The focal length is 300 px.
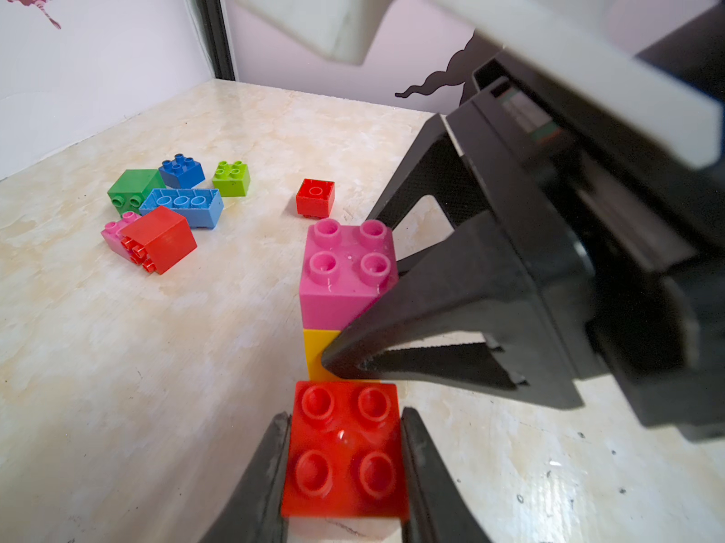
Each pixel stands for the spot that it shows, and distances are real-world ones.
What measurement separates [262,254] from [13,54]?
16.35 inches

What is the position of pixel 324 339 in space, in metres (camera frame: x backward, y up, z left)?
(-0.107, -0.022, 0.014)

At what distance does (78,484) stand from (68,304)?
127 mm

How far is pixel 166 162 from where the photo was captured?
0.308m

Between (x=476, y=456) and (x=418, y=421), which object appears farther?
(x=476, y=456)

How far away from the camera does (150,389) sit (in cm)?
18.1

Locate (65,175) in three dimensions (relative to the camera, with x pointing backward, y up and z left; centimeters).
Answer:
(-31.8, 10.3, 34.0)

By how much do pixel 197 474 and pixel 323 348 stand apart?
11.2 centimetres

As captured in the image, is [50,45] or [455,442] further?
[50,45]

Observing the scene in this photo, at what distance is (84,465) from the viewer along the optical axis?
153 mm

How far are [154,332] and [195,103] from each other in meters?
0.423

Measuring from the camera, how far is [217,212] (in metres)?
0.280

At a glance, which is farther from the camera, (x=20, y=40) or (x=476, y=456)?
(x=20, y=40)

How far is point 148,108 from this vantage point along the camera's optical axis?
0.449 m

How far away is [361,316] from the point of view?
0.314ft

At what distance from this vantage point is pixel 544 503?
166 mm

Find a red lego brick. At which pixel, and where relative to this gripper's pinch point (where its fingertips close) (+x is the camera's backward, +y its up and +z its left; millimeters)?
(345, 451), offset (13, 2, -3)

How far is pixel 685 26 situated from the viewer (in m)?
0.074

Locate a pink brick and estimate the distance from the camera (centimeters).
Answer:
(346, 269), 9.9 centimeters
